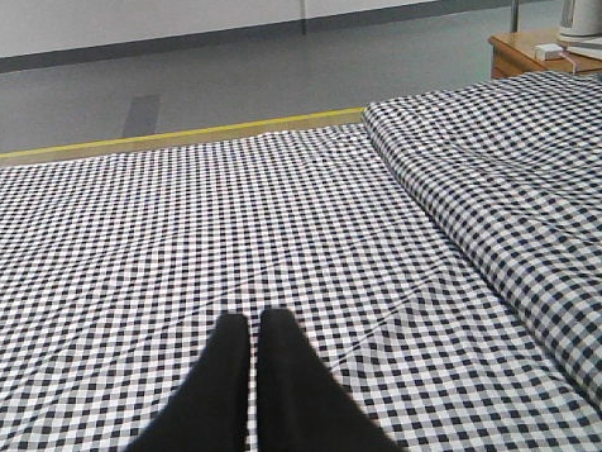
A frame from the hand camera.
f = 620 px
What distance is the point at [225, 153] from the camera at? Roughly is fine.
1404 mm
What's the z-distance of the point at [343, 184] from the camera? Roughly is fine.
1202 mm
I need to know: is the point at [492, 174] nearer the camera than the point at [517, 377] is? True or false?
false
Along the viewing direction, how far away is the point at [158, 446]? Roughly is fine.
75 mm
